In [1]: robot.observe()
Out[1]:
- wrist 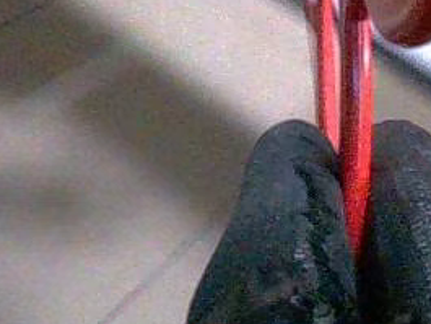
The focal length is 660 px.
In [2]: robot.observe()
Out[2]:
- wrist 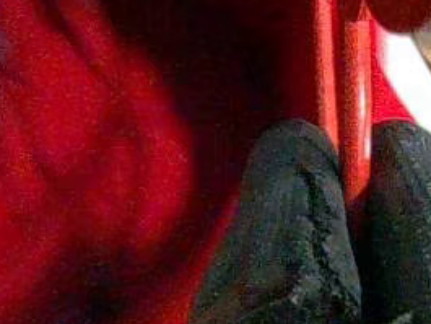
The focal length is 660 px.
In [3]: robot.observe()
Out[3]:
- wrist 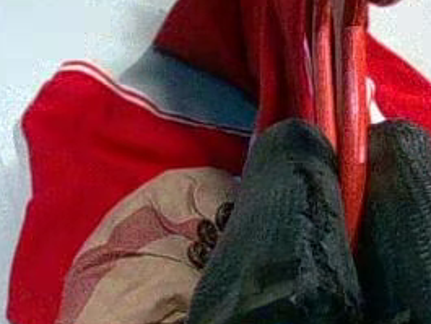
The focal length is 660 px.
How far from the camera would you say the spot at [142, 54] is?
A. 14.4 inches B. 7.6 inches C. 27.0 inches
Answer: A.
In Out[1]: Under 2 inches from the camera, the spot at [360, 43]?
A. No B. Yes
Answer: A.
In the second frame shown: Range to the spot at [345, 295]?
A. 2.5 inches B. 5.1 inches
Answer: A.
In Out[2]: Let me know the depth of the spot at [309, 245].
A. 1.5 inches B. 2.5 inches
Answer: B.
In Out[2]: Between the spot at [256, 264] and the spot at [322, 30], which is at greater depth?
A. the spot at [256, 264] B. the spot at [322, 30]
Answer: B.
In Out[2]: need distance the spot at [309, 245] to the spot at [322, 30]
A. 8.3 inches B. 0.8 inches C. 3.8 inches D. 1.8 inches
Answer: D.
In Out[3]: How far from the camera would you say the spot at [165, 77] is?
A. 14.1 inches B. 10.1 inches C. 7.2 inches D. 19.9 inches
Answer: A.
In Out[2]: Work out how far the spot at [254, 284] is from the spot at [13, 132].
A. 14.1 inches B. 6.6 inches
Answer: B.
